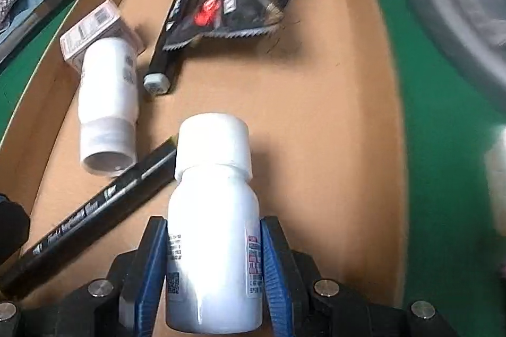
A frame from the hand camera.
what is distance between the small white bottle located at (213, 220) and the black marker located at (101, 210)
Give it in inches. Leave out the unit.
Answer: 2.7
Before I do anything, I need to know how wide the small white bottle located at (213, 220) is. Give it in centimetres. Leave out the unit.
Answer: 3.2
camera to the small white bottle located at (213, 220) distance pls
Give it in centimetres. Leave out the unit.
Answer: 10.6
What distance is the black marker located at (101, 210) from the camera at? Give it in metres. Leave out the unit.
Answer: 0.150
